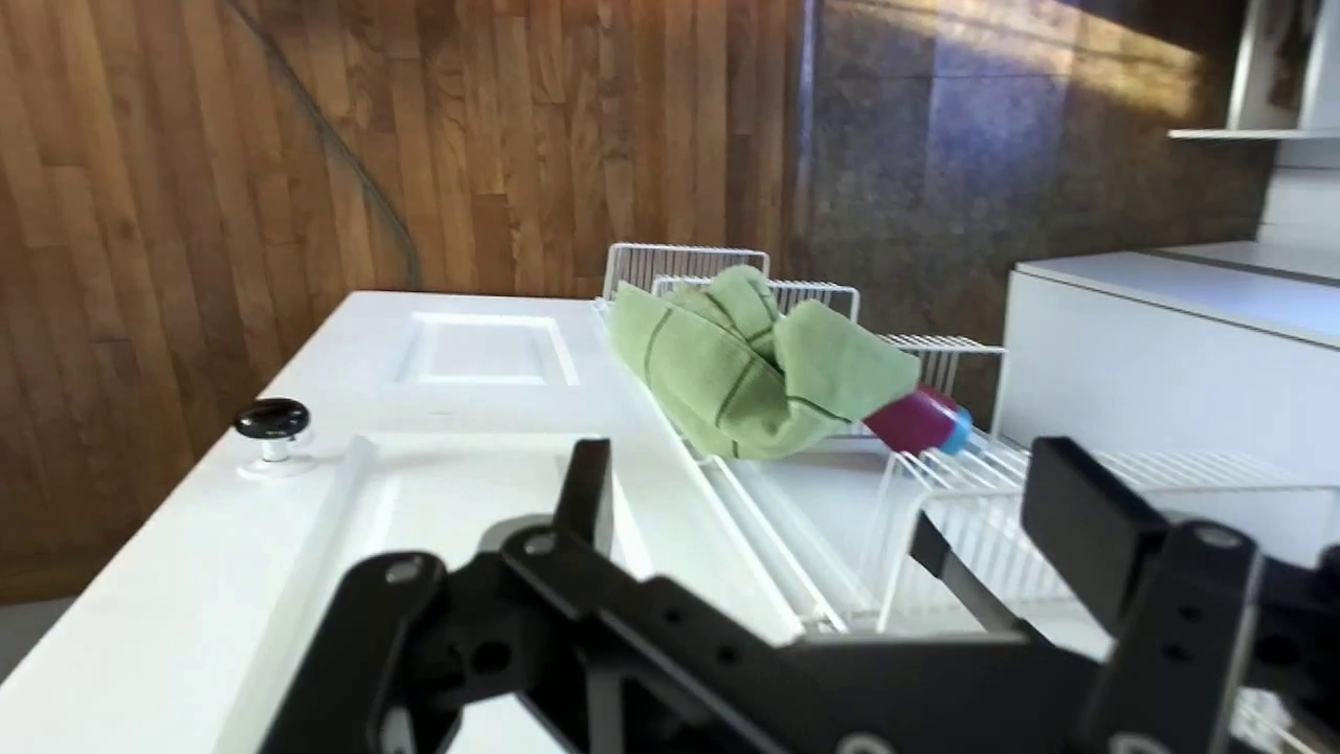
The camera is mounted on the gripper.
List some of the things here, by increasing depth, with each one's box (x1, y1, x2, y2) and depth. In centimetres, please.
green cloth: [609, 266, 919, 459], 62.2 cm
red bottle: [865, 385, 973, 454], 71.6 cm
white door: [0, 293, 800, 754], 74.7 cm
white cabinet: [1001, 252, 1340, 483], 133.8 cm
white wire rack: [603, 243, 770, 301], 134.6 cm
white cabinet: [1170, 0, 1340, 140], 165.3 cm

